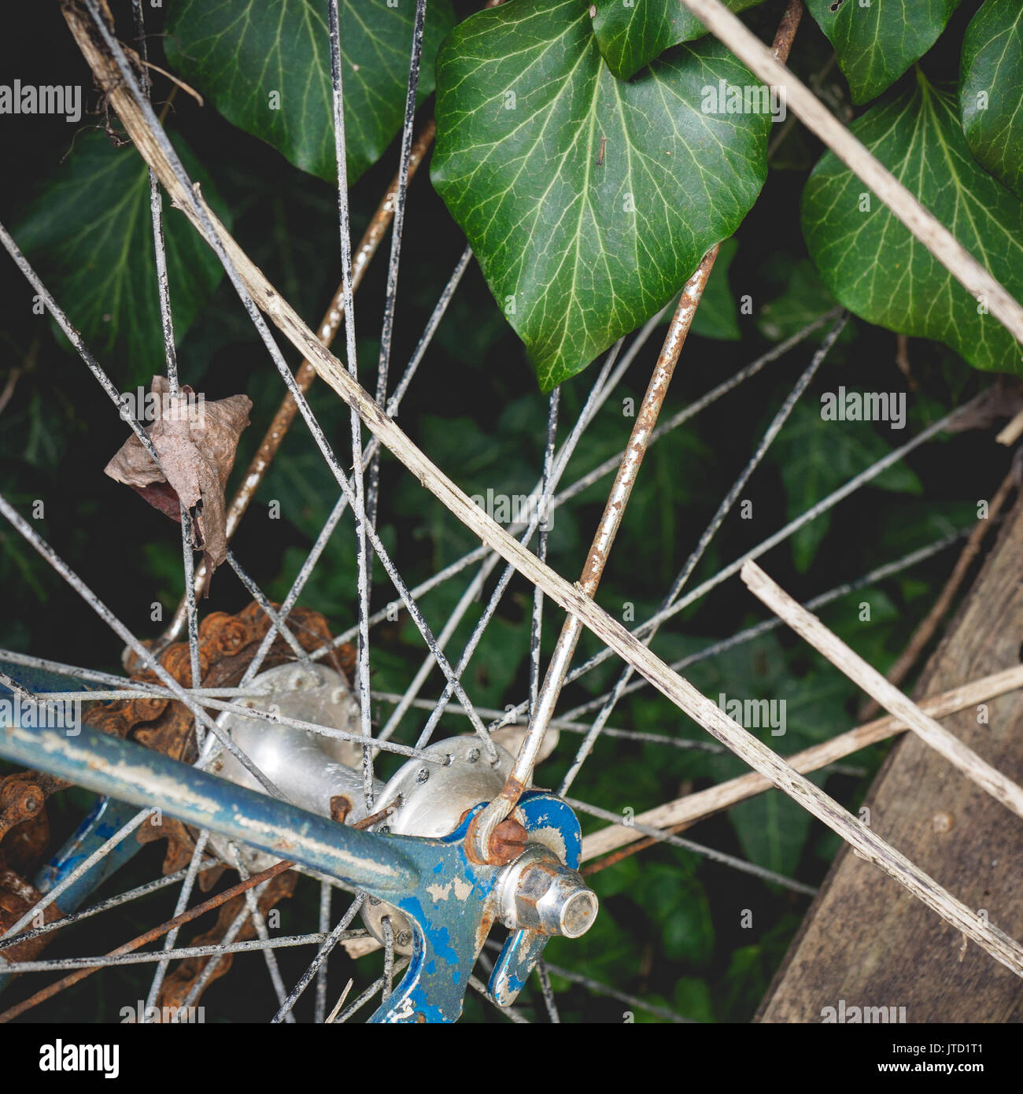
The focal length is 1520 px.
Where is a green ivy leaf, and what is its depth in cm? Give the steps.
Position in the image: (117, 251)
Edge pixels: (75, 142), (163, 369)
Size in the image = √((163 − 75)² + (369 − 142)²) = 243 px
Real size ≈ 6.9 cm
Depth = focal length × real size / size in the image = 1520 × 6.9 / 243 = 43.2 cm
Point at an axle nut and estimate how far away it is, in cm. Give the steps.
Position in the image: (546, 896)
Edge pixels: (504, 872), (592, 922)
Size in the image = √((592 − 504)² + (922 − 872)²) = 101 px
Real size ≈ 2.1 cm
Depth = focal length × real size / size in the image = 1520 × 2.1 / 101 = 31.6 cm
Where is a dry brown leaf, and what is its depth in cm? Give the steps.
Position in the image: (186, 462)
Edge pixels: (182, 387), (208, 591)
Size in the image = √((208 − 182)² + (591 − 387)²) = 206 px
Real size ≈ 4.6 cm
Depth = focal length × real size / size in the image = 1520 × 4.6 / 206 = 33.9 cm
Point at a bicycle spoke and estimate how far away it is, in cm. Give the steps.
Position in the image: (706, 538)
Edge pixels: (558, 791), (843, 312)
Size in the image = √((843 − 558)² + (791 − 312)²) = 557 px
Real size ≈ 15.1 cm
Depth = focal length × real size / size in the image = 1520 × 15.1 / 557 = 41.2 cm
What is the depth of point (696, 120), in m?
0.353
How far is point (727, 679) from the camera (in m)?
0.539
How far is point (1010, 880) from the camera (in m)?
0.440
